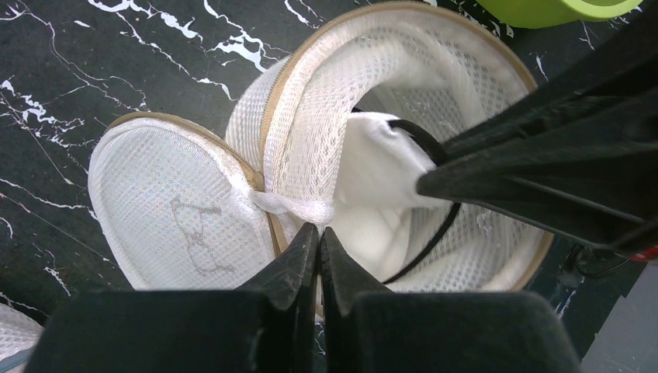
<question>What is the Euclidean distance between the white bra near <372, 164> and the surface at <125, 72>?
[A] 12cm
[B] 21cm</question>
<answer>[B] 21cm</answer>
<question>What is the distance between the camera and the surface at <44, 228>?
[A] 24cm
[B] 12cm
[C] 3cm
[D] 6cm</question>
<answer>[A] 24cm</answer>
<question>What distance is there between the surface at <611, 186> and the surface at <70, 195>?
[A] 20cm
[B] 50cm
[C] 12cm
[D] 31cm</question>
<answer>[D] 31cm</answer>
<question>Camera-to-white bra near <372, 164> range?
[A] 11cm
[B] 23cm
[C] 16cm</question>
<answer>[C] 16cm</answer>
